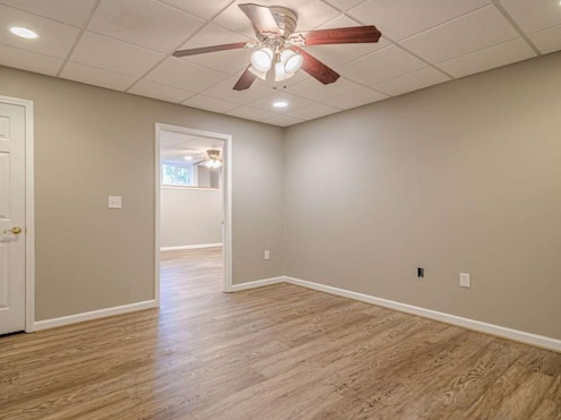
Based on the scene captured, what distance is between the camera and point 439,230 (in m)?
3.54

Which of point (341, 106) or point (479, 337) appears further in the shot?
point (341, 106)

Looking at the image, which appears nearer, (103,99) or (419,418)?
(419,418)

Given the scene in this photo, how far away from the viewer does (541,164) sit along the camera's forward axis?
2.95m

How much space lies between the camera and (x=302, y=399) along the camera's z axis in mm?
2023

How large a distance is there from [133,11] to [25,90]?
1.65m

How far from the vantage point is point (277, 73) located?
2320mm

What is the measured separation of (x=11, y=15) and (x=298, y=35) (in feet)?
6.29

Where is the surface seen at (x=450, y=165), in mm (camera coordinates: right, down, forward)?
(1728, -453, 3463)

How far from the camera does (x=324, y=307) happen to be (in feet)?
12.7

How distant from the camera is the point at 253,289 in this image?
466 cm

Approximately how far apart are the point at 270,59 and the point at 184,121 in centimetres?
209

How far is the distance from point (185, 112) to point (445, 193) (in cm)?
313

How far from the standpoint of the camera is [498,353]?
277 cm

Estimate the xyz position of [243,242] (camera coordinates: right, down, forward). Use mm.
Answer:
(-559, 479, 4613)

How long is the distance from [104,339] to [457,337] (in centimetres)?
322

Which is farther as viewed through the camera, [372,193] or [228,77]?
[372,193]

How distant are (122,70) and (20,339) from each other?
8.63ft

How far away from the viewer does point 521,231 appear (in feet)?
9.98

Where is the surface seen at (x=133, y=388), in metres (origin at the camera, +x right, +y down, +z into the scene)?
(-0.98, 1.18, 2.02)

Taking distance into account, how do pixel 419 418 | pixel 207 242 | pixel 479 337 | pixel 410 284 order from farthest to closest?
1. pixel 207 242
2. pixel 410 284
3. pixel 479 337
4. pixel 419 418

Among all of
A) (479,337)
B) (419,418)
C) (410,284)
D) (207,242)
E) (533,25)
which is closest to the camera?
(419,418)

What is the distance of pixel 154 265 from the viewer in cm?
367
